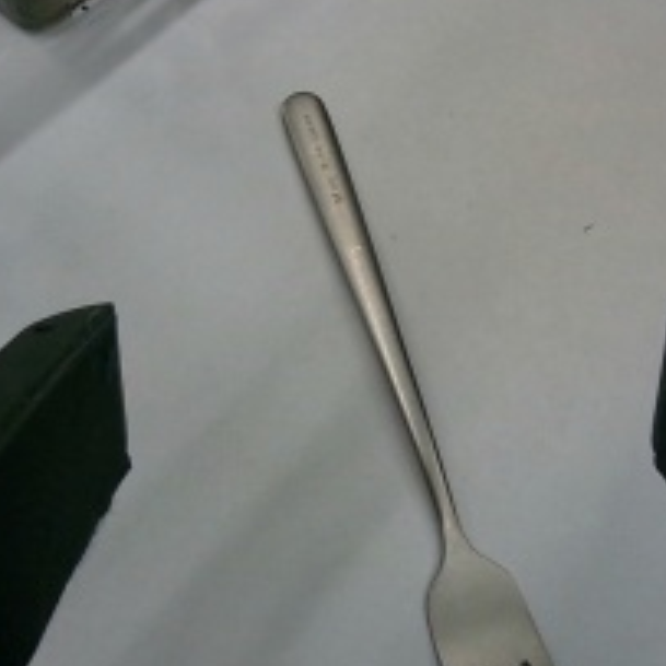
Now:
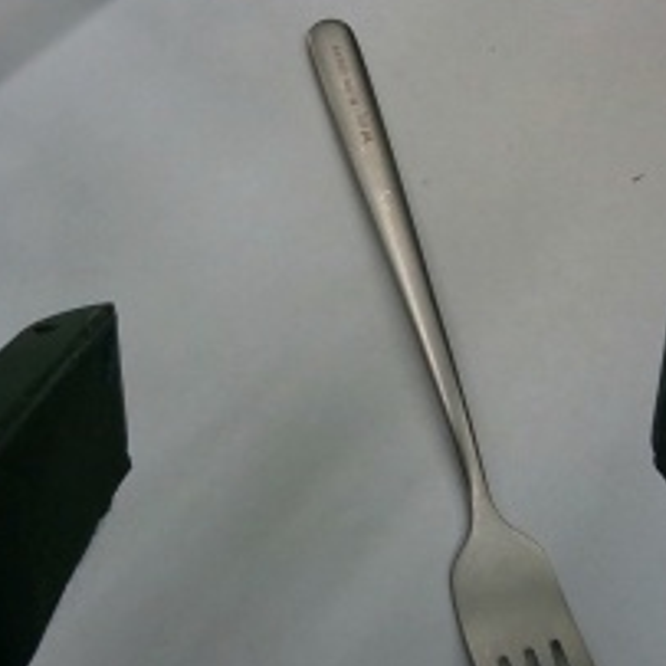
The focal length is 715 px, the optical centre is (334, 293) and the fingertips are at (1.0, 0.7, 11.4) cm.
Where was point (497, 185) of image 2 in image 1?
[458, 238]
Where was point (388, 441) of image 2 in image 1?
[364, 477]
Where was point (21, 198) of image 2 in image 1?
[21, 262]
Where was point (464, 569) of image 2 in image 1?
[438, 596]
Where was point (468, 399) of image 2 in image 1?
[437, 436]
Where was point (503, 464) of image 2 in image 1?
[471, 497]
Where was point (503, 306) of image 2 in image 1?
[466, 349]
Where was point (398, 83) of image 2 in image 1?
[366, 148]
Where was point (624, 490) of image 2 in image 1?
[589, 517]
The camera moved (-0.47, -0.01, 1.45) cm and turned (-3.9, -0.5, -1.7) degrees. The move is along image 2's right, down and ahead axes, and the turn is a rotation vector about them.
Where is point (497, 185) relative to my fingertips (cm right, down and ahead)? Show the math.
Match in image 1: (458, 238)
Lens distortion: small
With the camera's turn undone = (458, 238) rotated by (3.9, 0.5, 1.7) degrees = (468, 192)
Parallax in x = 468 - 497 = -29 px
Pixels from centre = 468 - 334 = 134 px
Depth = (focal length × move right - pixels from centre × move ahead) / parallax = (715 × (-0.47) - 134 × 1.45) / (-29) = (-336.05 - 194.3) / (-29) = -530.35 / (-29) = 18.3 cm
Right of the camera = (x - centre x) × depth / focal length = (497 - 334) × 18.3 / 715 = 4.2 cm
Down from the camera = (y - centre y) × depth / focal length = (185 - 293) × 18.3 / 715 = -2.8 cm
From the fingertips = (right, down, depth) - fingertips = (4.2, -2.8, 18.3) - (1.0, 0.7, 11.4) = (3.2, -3.5, 6.9) cm
Between the fingers? no
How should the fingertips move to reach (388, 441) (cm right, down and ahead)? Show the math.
Match in image 1: (364, 477)
Lens distortion: small
With the camera's turn undone = (364, 477) rotated by (3.9, 0.5, 1.7) degrees = (365, 427)
Parallax in x = 365 - 388 = -23 px
Pixels from centre = 365 - 334 = 31 px
Depth = (focal length × move right - pixels from centre × move ahead) / parallax = (715 × (-0.47) - 31 × 1.45) / (-23) = (-336.05 - 44.95) / (-23) = -381 / (-23) = 16.6 cm
Right of the camera = (x - centre x) × depth / focal length = (388 - 334) × 16.6 / 715 = 1.3 cm
Down from the camera = (y - centre y) × depth / focal length = (441 - 293) × 16.6 / 715 = 3.4 cm
From the fingertips = (right, down, depth) - fingertips = (1.3, 3.4, 16.6) - (1.0, 0.7, 11.4) = (0.3, 2.7, 5.2) cm
Between the fingers? no
